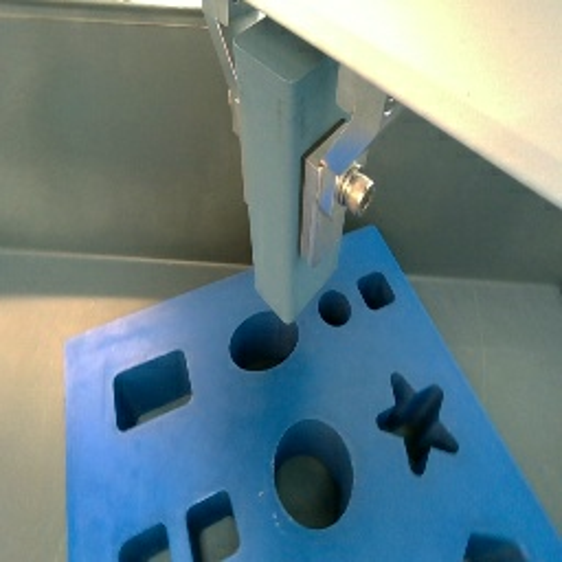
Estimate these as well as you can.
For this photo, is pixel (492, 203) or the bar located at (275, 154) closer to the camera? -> the bar located at (275, 154)
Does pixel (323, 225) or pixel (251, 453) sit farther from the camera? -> pixel (251, 453)
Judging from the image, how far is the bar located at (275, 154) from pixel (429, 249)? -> 23.1cm
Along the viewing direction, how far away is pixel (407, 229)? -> 29.3cm
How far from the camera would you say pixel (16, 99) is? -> 25.4cm
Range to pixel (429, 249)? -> 30.2cm
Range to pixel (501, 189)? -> 27.4cm
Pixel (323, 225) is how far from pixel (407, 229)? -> 18.4cm
